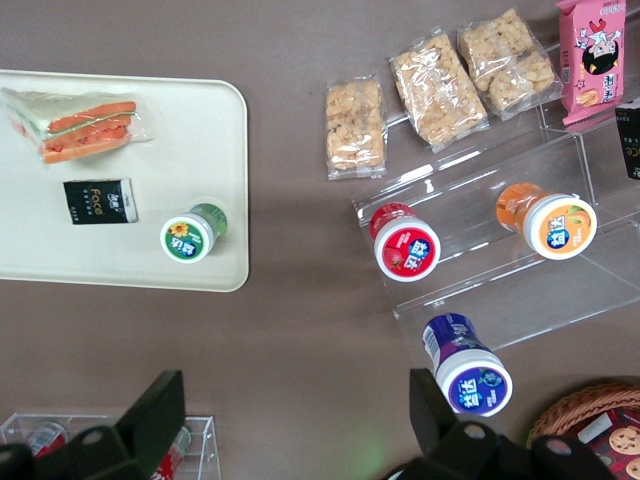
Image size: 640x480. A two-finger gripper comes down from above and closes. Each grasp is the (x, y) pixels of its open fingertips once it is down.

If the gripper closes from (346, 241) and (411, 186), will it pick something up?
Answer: No

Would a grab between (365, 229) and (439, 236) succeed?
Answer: Yes

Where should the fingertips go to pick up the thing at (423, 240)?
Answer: [[365, 259], [439, 221]]

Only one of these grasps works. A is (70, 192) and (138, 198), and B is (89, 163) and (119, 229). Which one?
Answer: A

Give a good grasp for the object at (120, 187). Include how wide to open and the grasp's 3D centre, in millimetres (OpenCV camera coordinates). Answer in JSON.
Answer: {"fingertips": [[69, 173], [105, 228]], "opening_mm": 79, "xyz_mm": [-300, -49, 486]}

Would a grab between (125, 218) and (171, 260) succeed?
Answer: No

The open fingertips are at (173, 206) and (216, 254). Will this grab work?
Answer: Yes

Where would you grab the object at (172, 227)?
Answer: [[172, 207], [215, 255]]

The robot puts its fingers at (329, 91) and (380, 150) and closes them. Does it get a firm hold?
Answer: No

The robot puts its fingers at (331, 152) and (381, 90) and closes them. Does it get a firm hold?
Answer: No

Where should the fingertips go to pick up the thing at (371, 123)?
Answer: [[317, 129], [395, 123]]

